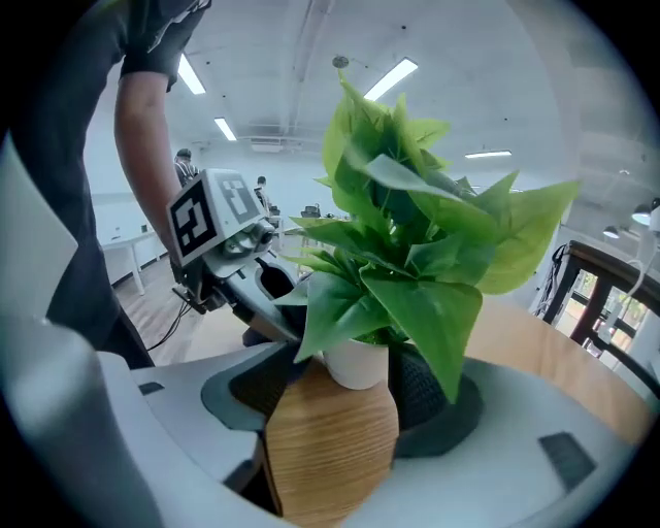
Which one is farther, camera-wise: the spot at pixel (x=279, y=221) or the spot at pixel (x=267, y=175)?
the spot at pixel (x=267, y=175)
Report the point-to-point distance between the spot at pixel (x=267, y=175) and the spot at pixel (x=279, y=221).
2.00 m
